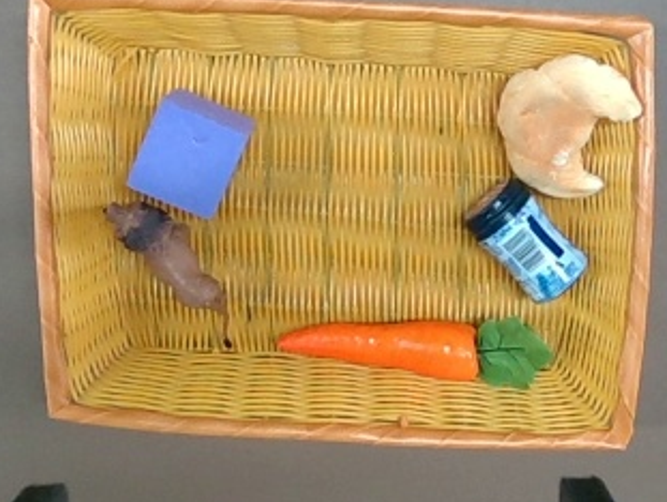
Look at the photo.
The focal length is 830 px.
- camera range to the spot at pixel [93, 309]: 57.6 centimeters
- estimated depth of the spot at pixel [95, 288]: 57.3 centimeters
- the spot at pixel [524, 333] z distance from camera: 56.6 centimeters
